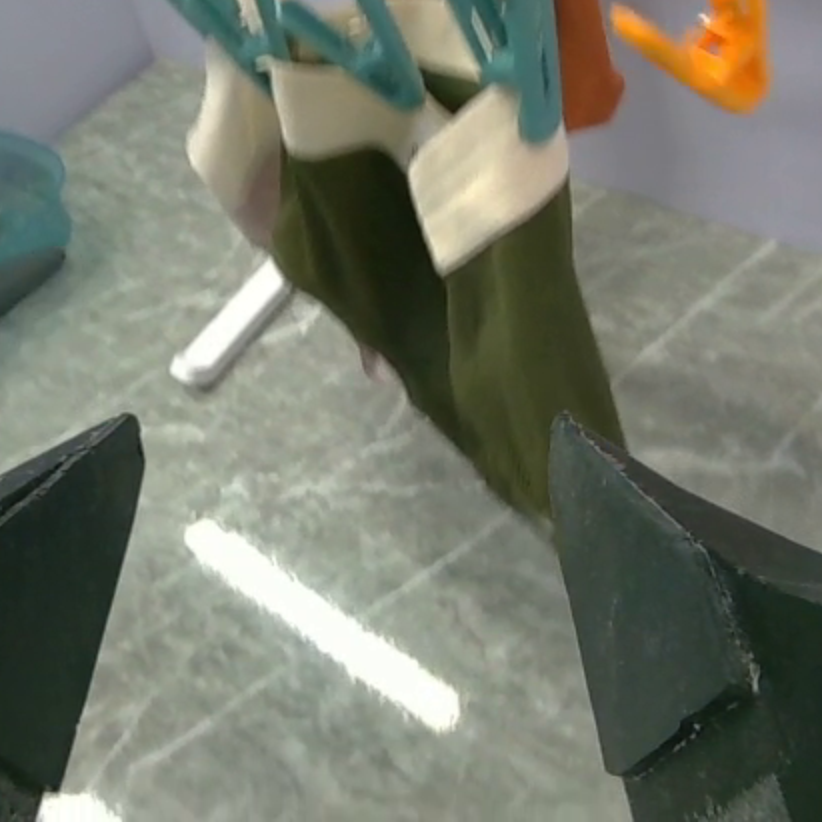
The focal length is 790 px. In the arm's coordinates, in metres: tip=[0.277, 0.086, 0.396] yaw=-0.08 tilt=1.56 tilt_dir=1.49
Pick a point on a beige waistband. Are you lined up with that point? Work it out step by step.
Beige waistband: at (485, 173)
Spot straight below the gripper: (499, 795)
Offset right in the image ≈ 0.034 m
Offset up in the image ≈ 0.117 m
Image right, in the arm's axes = (cos(yaw), sin(yaw)) = (cos(-0.08), sin(-0.08)) = (0.997, -0.080)
Image up, in the arm's axes = (-sin(yaw), cos(yaw)) = (0.080, 0.997)
Move = offset right × image right + offset up × image up = 0.034 × (0.997, -0.080) + 0.117 × (0.080, 0.997) = (0.043, 0.114) m
New position = tip + move = (0.277, 0.086) + (0.043, 0.114) = (0.320, 0.200) m
Distance to move = √(0.043² + 0.114²) = 0.122 m
Lined up (within 0.02 m)? 0.122 ≥ 0.02, so no
